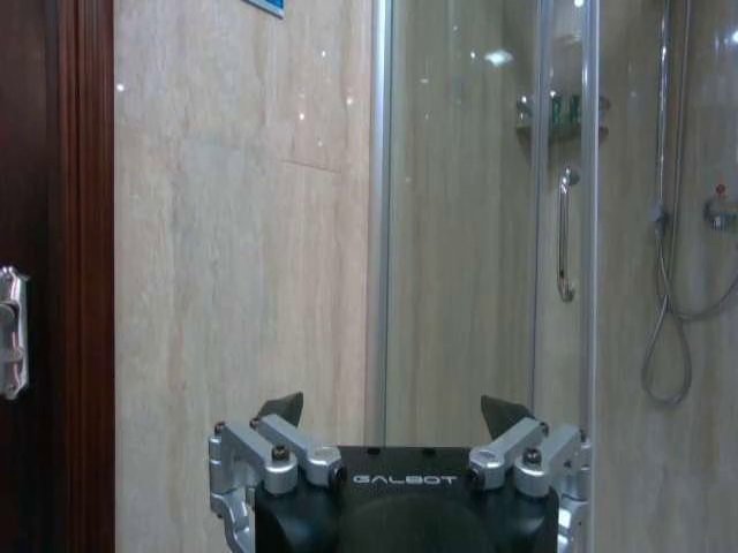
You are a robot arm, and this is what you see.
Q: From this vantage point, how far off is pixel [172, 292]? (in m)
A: 0.626 m.
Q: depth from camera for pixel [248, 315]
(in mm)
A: 711 mm.
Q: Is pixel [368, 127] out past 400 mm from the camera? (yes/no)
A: Yes.
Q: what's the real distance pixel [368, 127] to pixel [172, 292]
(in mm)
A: 513 mm.
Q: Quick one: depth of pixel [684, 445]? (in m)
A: 1.147 m.
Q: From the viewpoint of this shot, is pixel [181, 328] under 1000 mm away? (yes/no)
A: Yes.
